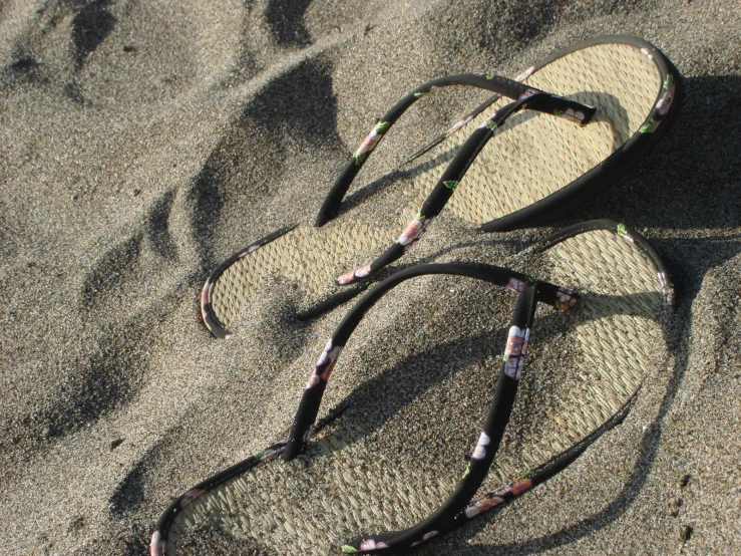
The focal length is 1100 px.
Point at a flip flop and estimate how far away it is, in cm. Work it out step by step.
Pixel: (411, 486)
Edge pixels: (154, 554), (664, 277)
Size in pixels = sqrt((664 - 154)^2 + (554 - 277)^2) = 580 px
Physical size ≈ 22.4 cm
Distance from the camera = focal length * physical size / size in pixels = 1100 * 22.4 / 580 = 42.5 cm
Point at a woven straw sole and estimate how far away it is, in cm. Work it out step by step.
Pixel: (535, 426)
Edge pixels: (166, 550), (664, 293)
Size in pixels = sqrt((664 - 166)^2 + (550 - 293)^2) = 560 px
Physical size ≈ 21.7 cm
Distance from the camera = focal length * physical size / size in pixels = 1100 * 21.7 / 560 = 42.6 cm
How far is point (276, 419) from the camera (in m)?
0.45
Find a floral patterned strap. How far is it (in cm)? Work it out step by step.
Pixel: (413, 97)
Edge pixels: (319, 210), (580, 103)
Size in pixels = sqrt((580 - 319)^2 + (210 - 103)^2) = 282 px
Physical size ≈ 13.3 cm
Distance from the camera = focal length * physical size / size in pixels = 1100 * 13.3 / 282 = 51.9 cm
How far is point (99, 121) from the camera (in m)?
0.63
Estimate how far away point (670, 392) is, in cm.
40.8
